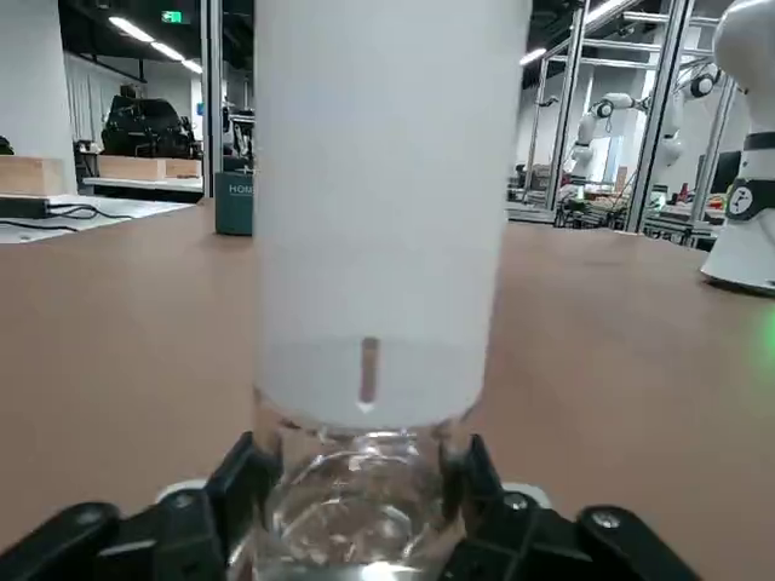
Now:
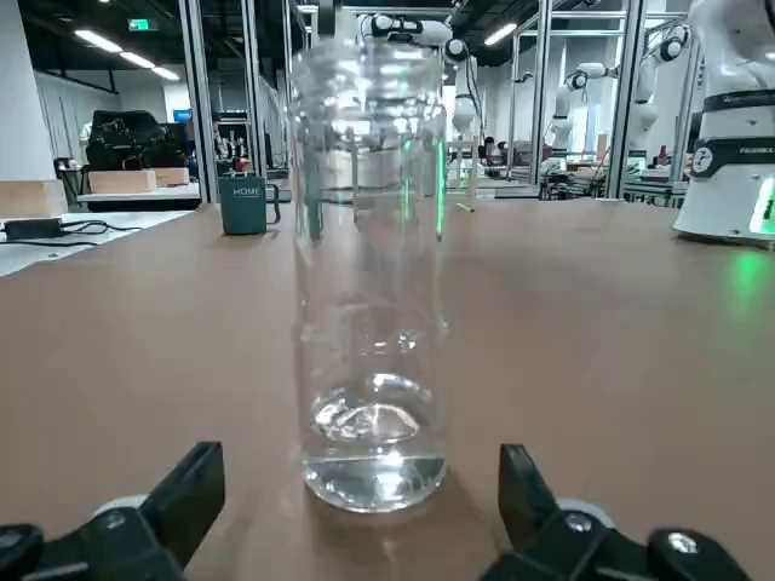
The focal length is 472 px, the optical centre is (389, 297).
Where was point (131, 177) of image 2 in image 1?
[141, 164]
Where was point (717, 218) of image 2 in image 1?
[751, 266]
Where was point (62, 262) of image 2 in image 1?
[33, 245]
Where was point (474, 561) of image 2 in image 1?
out of view
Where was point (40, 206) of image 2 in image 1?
[36, 184]
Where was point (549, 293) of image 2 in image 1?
[559, 337]
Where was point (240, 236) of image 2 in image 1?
[232, 236]
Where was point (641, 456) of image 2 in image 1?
out of view
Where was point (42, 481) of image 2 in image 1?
out of view
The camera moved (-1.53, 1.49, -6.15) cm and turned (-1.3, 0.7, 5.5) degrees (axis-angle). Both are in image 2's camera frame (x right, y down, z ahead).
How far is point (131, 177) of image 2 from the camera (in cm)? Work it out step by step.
Match in image 1: (141, 164)
Lens distortion: small
With the camera's turn undone = (141, 164) rotated by (1.3, -0.7, -5.5) degrees = (120, 177)
Parallax in x = 120 - 131 = -11 px
Pixels from centre = 120 - 389 = -269 px
Depth = (focal length × move right - pixels from centre × move ahead) / parallax = (472 × (-1.53) - (-269) × (-6.15)) / (-11) = (-722.16 - 1654.35) / (-11) = -2376.51 / (-11) = 216.0 cm
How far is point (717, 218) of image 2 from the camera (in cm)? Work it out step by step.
Match in image 1: (751, 266)
Lens distortion: small
With the camera's turn undone = (751, 266) rotated by (1.3, -0.7, -5.5) degrees = (738, 221)
Parallax in x = 738 - 717 = 21 px
Pixels from centre = 738 - 389 = 349 px
Depth = (focal length × move right - pixels from centre × move ahead) / parallax = (472 × (-1.53) - 349 × (-6.15)) / 21 = (-722.16 - (-2146.35)) / 21 = 1424.19 / 21 = 67.8 cm
